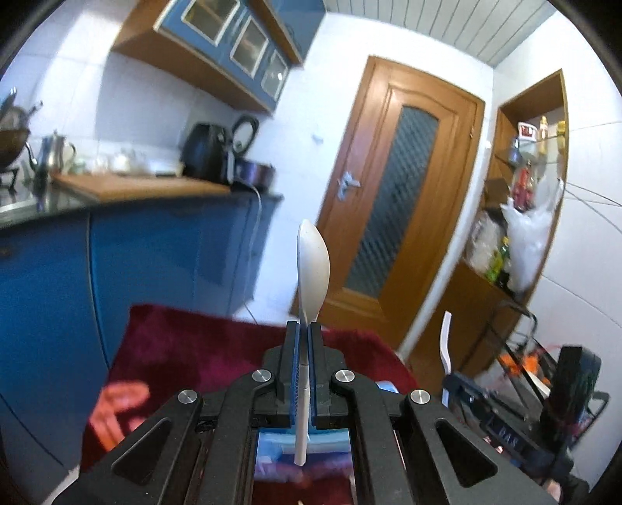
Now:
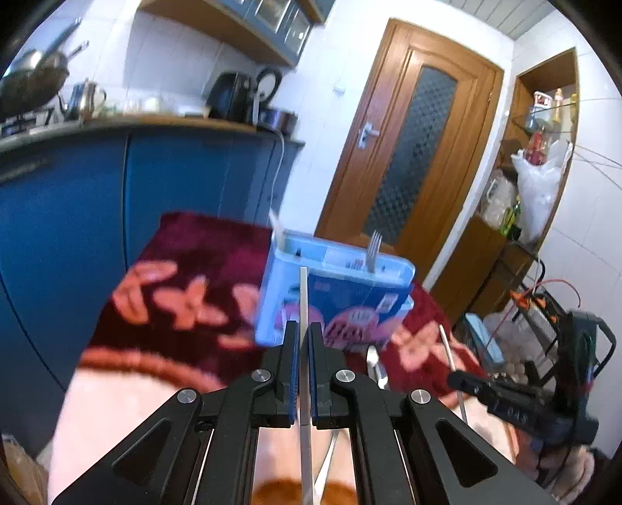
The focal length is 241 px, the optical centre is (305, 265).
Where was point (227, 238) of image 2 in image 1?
[198, 344]
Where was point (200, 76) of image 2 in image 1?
[174, 126]
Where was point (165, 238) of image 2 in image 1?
[134, 347]
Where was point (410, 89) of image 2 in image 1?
[391, 133]
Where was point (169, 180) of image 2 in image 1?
[139, 257]
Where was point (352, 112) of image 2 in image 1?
[331, 161]
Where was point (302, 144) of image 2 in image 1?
[280, 198]
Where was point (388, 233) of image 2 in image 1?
[371, 285]
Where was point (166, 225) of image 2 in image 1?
[135, 326]
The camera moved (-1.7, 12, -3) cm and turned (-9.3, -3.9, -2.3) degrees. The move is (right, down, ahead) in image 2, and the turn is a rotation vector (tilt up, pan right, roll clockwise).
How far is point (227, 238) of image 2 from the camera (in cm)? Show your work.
Same point in image 1: (198, 344)
Lens distortion: too large to triangulate
Depth ≈ 44.2 cm
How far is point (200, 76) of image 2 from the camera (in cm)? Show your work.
Same point in image 1: (174, 126)
Lens distortion: too large to triangulate
Depth ≈ 89.8 cm
